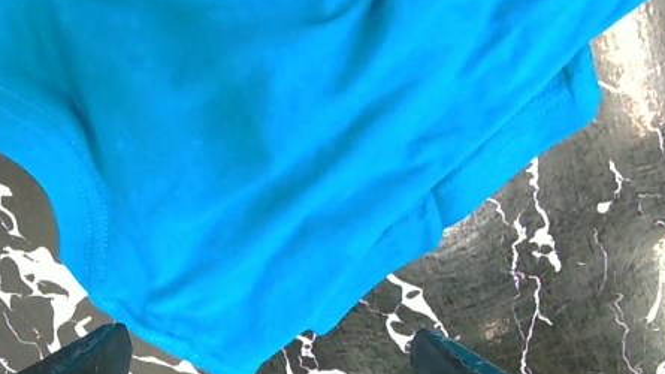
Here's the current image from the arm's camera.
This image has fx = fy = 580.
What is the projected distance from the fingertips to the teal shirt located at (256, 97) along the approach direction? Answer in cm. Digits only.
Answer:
10.2
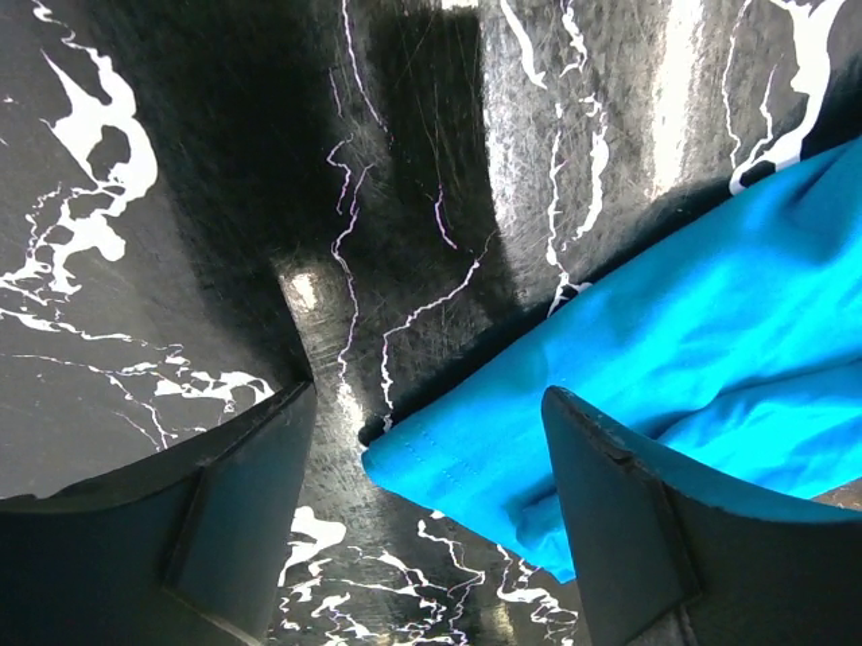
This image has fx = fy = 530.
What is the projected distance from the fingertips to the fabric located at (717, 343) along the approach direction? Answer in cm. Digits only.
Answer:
1.0
